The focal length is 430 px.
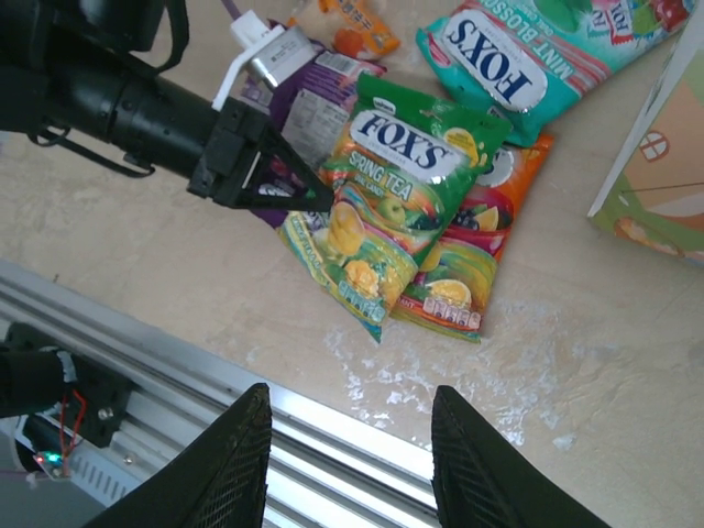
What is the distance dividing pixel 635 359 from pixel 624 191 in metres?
0.12

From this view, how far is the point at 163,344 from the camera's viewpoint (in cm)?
42.6

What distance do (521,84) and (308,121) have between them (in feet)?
0.55

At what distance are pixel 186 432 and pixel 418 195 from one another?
303mm

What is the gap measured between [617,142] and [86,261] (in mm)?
524

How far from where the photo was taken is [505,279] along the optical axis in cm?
31.6

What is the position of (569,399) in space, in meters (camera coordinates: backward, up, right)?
(-0.289, -0.093, 0.148)

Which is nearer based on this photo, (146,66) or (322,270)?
(146,66)

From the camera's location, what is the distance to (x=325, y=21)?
1.276 ft

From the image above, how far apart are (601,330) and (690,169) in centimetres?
15.0

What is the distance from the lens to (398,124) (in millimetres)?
313

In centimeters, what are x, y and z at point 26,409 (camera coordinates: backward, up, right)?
(-41.7, -14.4, -31.3)

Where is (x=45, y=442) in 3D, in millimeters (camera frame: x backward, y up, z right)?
(-463, -195, -327)

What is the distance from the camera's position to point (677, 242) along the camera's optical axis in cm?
22.6

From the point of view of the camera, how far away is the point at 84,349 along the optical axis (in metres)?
0.47

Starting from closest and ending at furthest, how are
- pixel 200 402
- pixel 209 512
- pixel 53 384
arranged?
pixel 209 512 < pixel 200 402 < pixel 53 384

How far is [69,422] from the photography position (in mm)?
438

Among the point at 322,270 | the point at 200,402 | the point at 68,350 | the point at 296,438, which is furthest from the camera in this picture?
the point at 68,350

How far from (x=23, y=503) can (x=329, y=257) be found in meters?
0.46

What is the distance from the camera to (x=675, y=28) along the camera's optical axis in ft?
0.94

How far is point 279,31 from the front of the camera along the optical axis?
0.28m

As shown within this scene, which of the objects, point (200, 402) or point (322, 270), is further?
point (200, 402)
